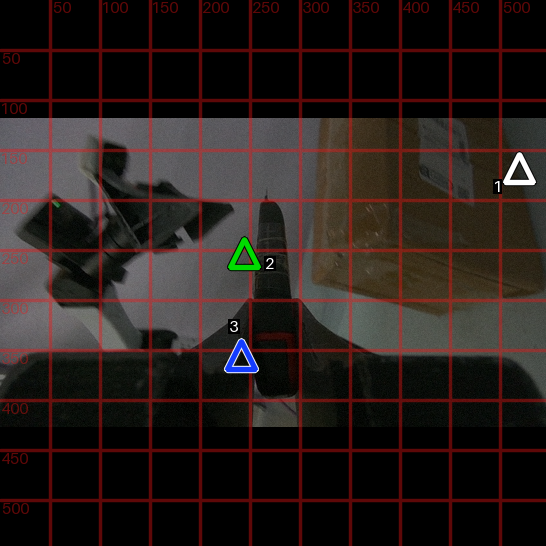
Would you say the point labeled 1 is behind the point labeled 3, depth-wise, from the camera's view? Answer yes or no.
Yes.

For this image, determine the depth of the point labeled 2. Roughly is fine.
89cm.

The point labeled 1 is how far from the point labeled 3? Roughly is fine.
43cm.

